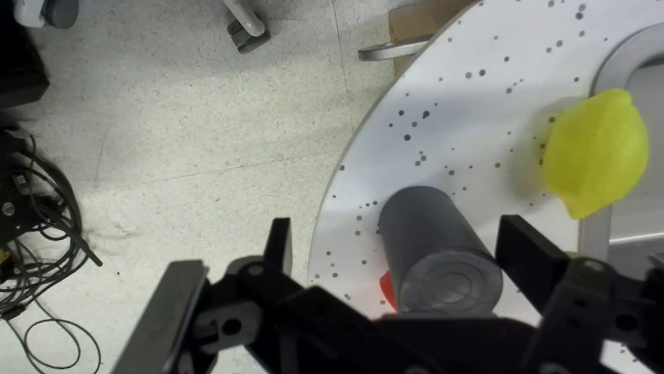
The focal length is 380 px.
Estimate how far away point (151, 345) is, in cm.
8.0
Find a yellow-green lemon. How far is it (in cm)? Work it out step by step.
Location: (597, 152)
Edges: (570, 107), (618, 200)
Span in the image = √((618 - 570)² + (200 - 107)²) = 105 px
Actual span ≈ 4.6 cm
Distance from the camera = focal length × actual span / span in the image = 380 × 4.6 / 105 = 16.6 cm
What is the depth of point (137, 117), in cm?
77.0
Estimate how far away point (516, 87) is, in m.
0.184
